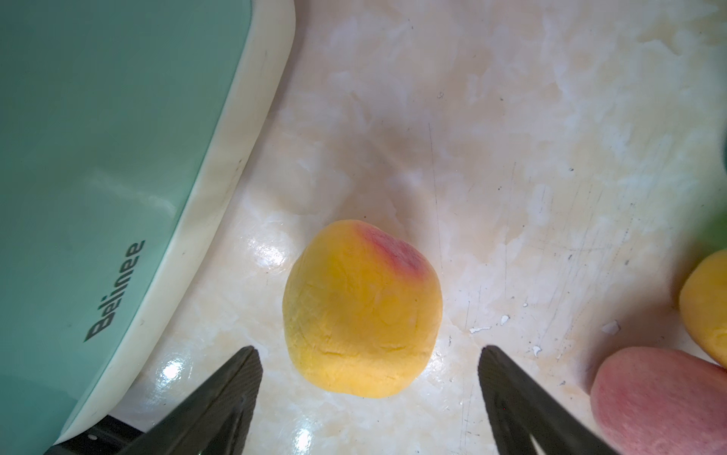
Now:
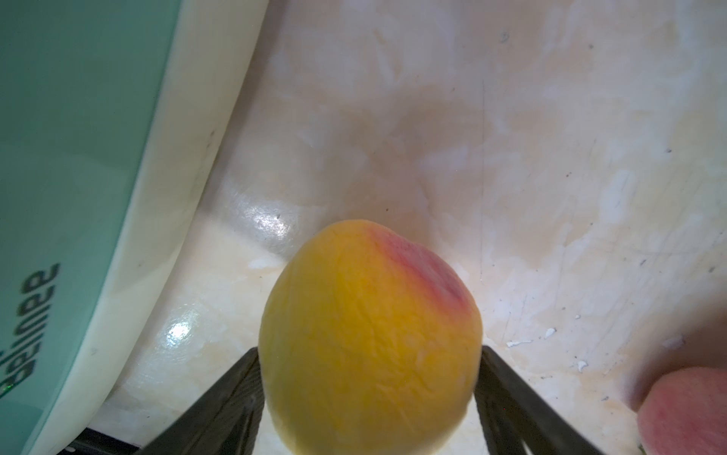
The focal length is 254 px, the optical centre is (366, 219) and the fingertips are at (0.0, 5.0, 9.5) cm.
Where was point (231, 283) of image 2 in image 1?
[243, 278]
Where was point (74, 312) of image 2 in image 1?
[140, 282]
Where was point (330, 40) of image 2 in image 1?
[321, 98]
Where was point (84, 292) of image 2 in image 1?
[150, 267]
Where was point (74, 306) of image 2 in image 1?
[141, 277]
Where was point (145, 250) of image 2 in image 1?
[188, 242]
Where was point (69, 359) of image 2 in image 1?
[126, 323]
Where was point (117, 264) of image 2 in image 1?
[171, 251]
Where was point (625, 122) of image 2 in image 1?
[535, 149]
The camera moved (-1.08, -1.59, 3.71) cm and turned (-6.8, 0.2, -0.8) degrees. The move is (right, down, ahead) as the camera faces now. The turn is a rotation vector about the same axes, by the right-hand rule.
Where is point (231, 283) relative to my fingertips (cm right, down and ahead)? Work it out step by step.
Same point in image 1: (243, 278)
Lens distortion: small
Without the rotation = (243, 278) rotated by (6.8, -0.2, 0.8) degrees = (244, 245)
Parallax in y = 245 - 283 = -38 px
Pixels from centre = 245 - 219 = 26 px
Depth = (focal length · move down - pixels from centre · move ahead) / parallax = (254 · (-1.59) - 26 · 3.71) / (-38) = (-403.86 - 96.46) / (-38) = -500.32 / (-38) = 13.2 cm
Right of the camera ≈ -7.0 cm
Down from the camera ≈ 3.1 cm
Offset = (right, down, depth) - fingertips = (-7.0, 3.1, 13.2) - (0.0, 5.0, 9.5) = (-7.0, -1.9, 3.7) cm
Between the fingers? no
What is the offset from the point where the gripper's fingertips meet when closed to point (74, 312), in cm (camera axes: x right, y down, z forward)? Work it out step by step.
Same point in image 1: (140, 282)
Lens distortion: small
Without the rotation = (140, 282) rotated by (6.8, -0.2, 0.8) degrees = (143, 248)
Parallax in x = 143 - 74 = 69 px
Pixels from centre = 143 - 366 = -223 px
Depth = (focal length · move right - pixels from centre · move ahead) / parallax = (254 · (-1.08) - (-223) · 3.71) / 69 = (-274.32 - (-827.33)) / 69 = 553.01 / 69 = 8.0 cm
Right of the camera = (x - centre x) · depth / focal length = (74 - 366) · 8.0 / 254 = -9.2 cm
Down from the camera = (y - centre y) · depth / focal length = (312 - 219) · 8.0 / 254 = 2.9 cm
Offset = (right, down, depth) - fingertips = (-9.2, 2.9, 8.0) - (0.0, 5.0, 9.5) = (-9.2, -2.1, -1.5) cm
Between the fingers? no
